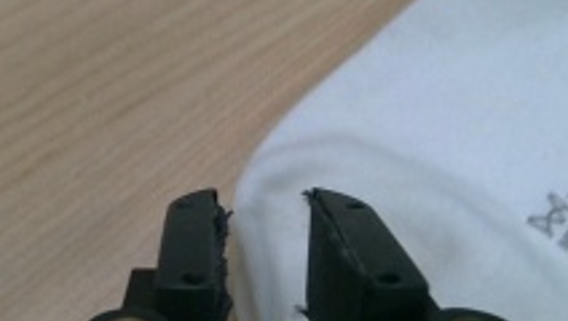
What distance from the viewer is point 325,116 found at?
5.41 inches

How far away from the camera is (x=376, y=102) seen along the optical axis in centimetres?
14.2

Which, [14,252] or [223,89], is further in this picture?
[223,89]

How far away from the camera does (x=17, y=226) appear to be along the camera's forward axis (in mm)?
129

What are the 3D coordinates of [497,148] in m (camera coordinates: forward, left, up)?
(0.142, -0.048, 0.002)

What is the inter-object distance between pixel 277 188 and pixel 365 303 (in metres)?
0.047

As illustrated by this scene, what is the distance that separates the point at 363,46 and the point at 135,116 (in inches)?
2.53

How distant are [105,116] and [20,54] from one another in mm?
31

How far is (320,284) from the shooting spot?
0.304ft

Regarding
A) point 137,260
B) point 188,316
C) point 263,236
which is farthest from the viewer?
point 137,260

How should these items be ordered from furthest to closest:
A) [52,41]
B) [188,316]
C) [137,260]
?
[52,41]
[137,260]
[188,316]

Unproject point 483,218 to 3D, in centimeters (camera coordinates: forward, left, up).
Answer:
(12.4, -4.0, -1.2)

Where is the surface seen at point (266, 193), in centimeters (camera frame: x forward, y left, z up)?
(11.8, 0.4, -0.7)

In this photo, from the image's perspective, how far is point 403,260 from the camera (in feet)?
0.263

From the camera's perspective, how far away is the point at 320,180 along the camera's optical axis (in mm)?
123

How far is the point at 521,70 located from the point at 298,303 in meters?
0.099

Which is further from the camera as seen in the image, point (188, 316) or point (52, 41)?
point (52, 41)

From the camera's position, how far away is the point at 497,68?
0.533ft

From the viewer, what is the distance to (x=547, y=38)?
0.170m

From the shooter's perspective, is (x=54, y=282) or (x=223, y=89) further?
(x=223, y=89)

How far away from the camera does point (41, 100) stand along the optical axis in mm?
145

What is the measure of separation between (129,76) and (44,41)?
26mm

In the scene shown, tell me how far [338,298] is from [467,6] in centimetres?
11.7
